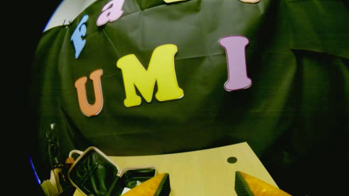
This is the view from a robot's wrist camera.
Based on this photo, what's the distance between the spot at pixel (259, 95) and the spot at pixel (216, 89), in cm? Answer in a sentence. distance from the spot at pixel (259, 95) to the spot at pixel (216, 89) is roughly 27.3 cm
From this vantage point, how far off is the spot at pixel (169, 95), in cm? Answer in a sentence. The z-distance from the camera to the spot at pixel (169, 95) is 83.5 cm.
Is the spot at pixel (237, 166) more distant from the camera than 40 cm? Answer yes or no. Yes
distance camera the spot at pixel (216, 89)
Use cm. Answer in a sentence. In camera coordinates, the spot at pixel (216, 89) has a depth of 79.1 cm.
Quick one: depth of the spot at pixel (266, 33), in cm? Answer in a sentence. The depth of the spot at pixel (266, 33) is 73.2 cm.
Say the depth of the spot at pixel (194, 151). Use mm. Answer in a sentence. In camera coordinates, the spot at pixel (194, 151) has a depth of 894 mm.
